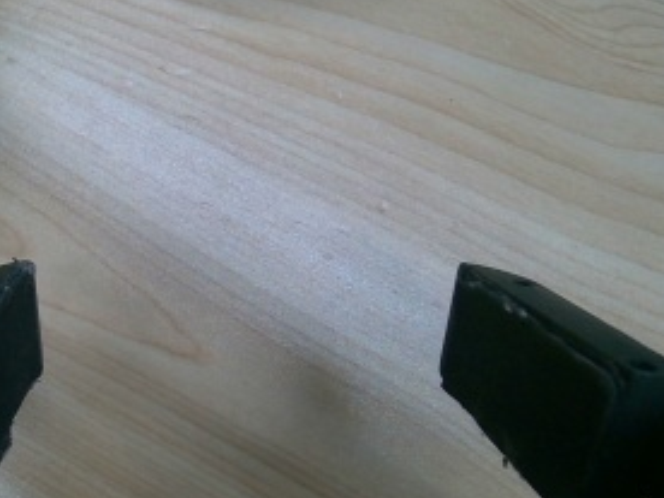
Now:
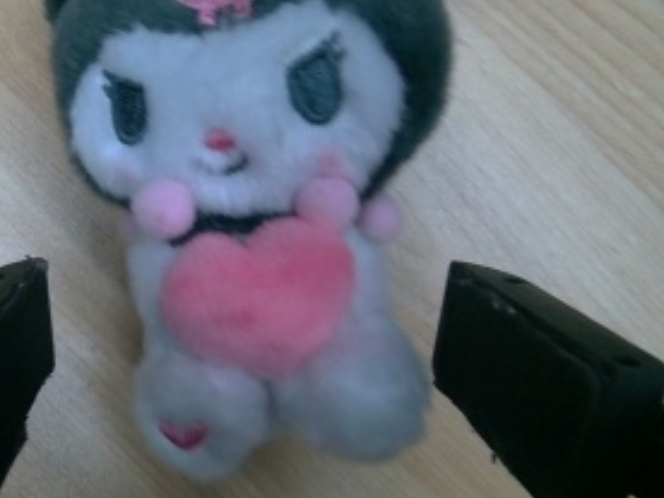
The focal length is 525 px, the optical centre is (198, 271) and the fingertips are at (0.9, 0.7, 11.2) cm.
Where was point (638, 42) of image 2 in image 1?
[170, 32]
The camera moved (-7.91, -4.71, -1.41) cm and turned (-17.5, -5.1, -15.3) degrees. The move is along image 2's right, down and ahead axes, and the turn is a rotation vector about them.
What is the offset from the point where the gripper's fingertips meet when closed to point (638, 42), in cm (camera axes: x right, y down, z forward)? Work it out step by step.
Same point in image 1: (170, 32)
Lens distortion: small
Corrected for the turn = (170, 32) rotated by (17.5, 5.1, 15.3) degrees = (319, -193)
Parallax in x = 319 − 638 = -319 px
Pixels from centre = 319 − 198 = 121 px
Depth = (focal length × move right − pixels from centre × move ahead) / parallax = (525 × (-7.91) − 121 × (-1.41)) / (-319) = (-4152.75 − (-170.61)) / (-319) = -3982.14 / (-319) = 12.5 cm
Right of the camera = (x − centre x) × depth / focal length = (638 − 198) × 12.5 / 525 = 10.5 cm
Down from the camera = (y − centre y) × depth / focal length = (42 − 271) × 12.5 / 525 = -5.5 cm
From the fingertips = (right, down, depth) − fingertips = (10.5, -5.5, 12.5) − (0.9, 0.7, 11.2) = (9.6, -6.2, 1.3) cm
Would closing now pinch that exact spot? no
